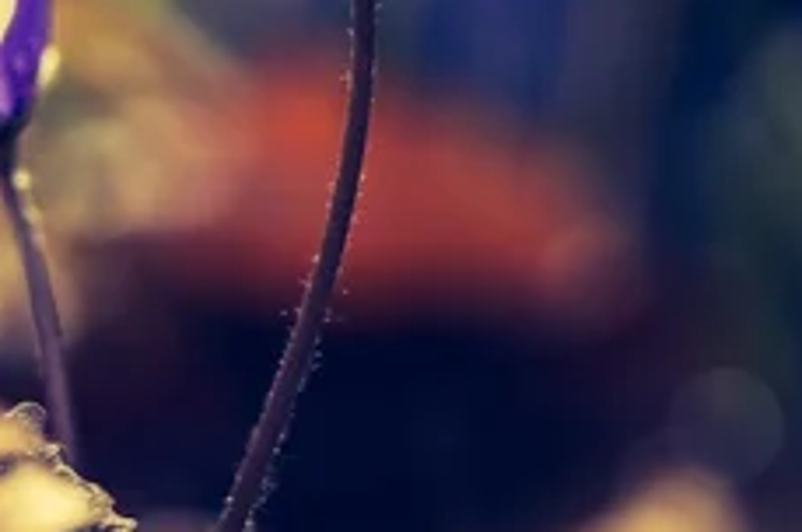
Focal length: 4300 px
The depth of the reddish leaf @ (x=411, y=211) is 552 mm.
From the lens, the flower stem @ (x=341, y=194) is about 307 mm away.
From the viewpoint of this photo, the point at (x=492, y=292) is 545 mm away.
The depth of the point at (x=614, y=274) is 548 mm.
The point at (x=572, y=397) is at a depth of 533 mm.
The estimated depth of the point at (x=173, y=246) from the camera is 527 mm.
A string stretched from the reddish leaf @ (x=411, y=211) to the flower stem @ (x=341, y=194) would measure 247 mm.
